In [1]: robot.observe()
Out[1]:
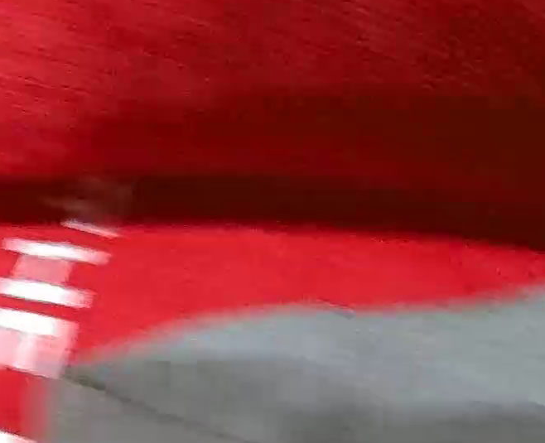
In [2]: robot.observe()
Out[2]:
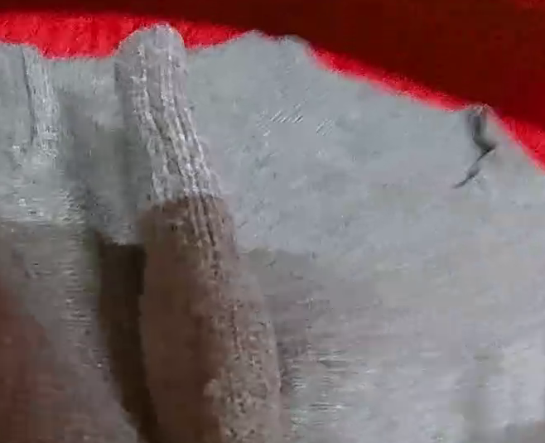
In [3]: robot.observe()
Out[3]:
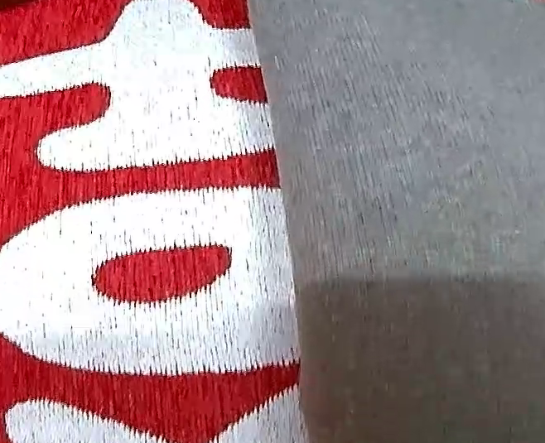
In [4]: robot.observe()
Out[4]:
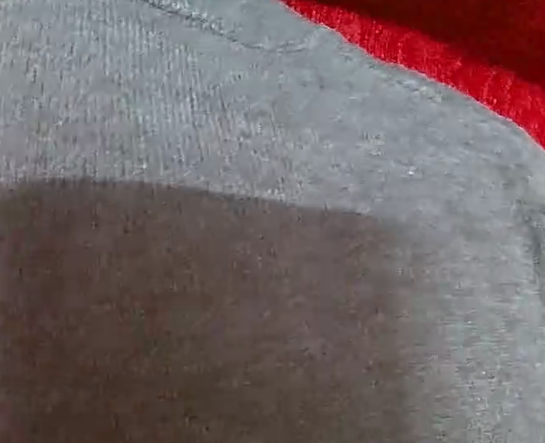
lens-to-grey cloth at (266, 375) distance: 0.092m.
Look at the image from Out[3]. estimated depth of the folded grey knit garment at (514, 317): 0.132m.
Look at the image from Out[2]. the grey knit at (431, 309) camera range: 0.189m.
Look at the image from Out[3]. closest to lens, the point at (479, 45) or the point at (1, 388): The point at (1, 388).
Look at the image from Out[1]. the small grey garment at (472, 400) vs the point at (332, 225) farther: The point at (332, 225).
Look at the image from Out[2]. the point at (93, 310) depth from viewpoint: 0.117m.
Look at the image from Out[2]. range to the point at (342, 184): 0.189m.
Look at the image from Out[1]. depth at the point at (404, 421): 0.133m.
